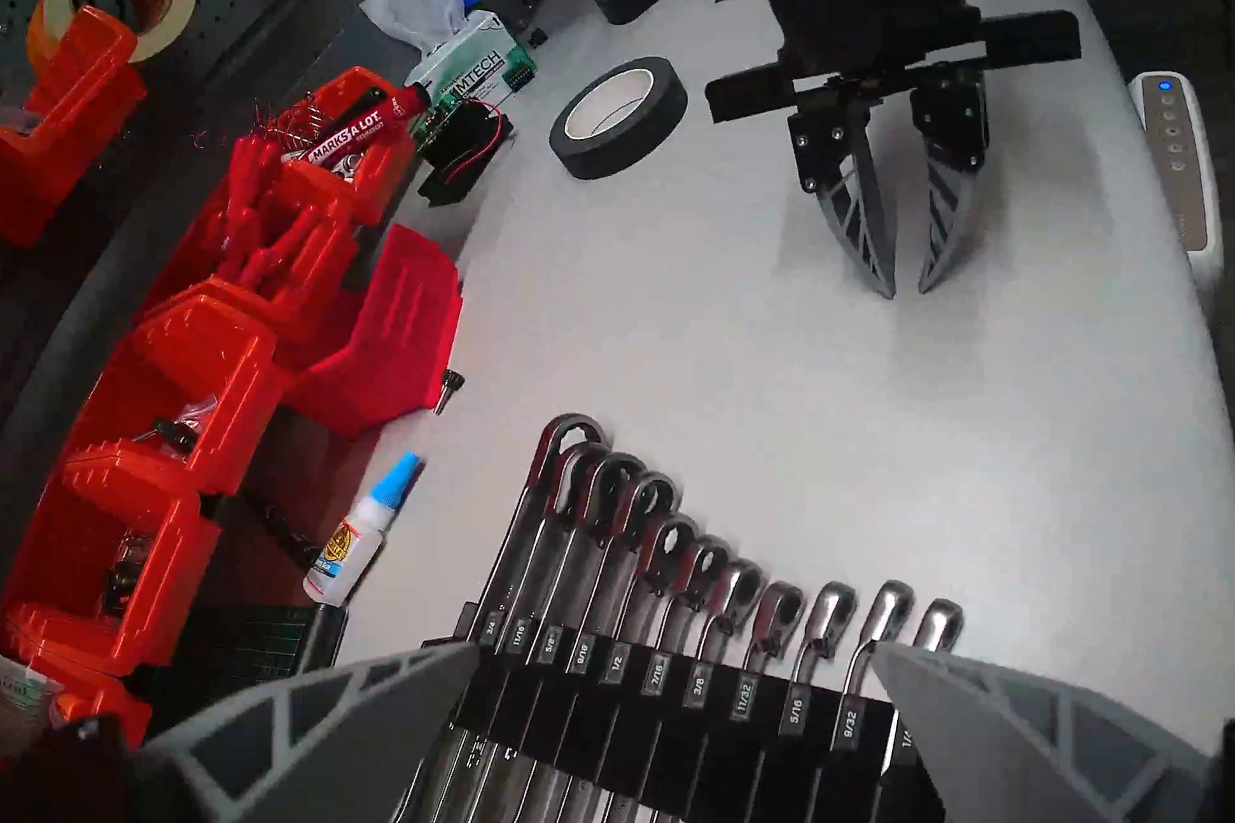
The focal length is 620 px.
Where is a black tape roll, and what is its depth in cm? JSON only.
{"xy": [625, 112], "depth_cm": 43.4}
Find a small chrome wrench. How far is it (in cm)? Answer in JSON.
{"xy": [891, 607], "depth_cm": 21.1}
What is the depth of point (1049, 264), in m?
0.251
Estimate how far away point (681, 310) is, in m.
0.346
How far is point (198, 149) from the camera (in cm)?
45.2
